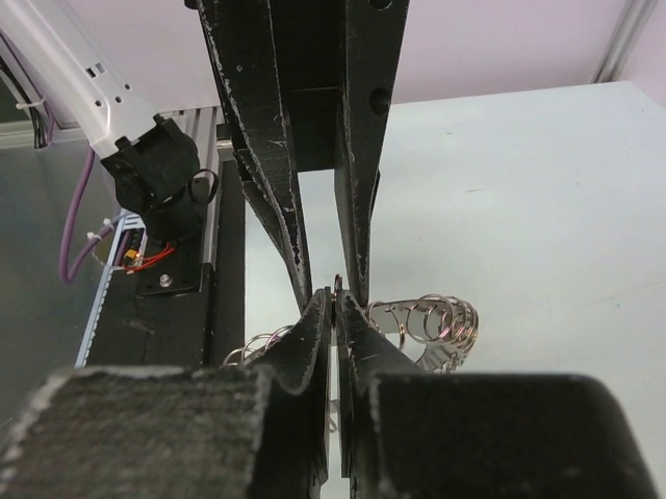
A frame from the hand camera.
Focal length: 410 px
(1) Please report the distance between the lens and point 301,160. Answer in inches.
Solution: 7.8 in
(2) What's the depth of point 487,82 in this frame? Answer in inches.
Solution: 29.9 in
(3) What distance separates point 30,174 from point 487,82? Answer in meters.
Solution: 0.800 m
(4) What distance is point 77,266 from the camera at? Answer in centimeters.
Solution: 47.0 cm
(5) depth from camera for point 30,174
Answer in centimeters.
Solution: 63.3 cm
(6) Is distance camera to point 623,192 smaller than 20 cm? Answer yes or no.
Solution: no
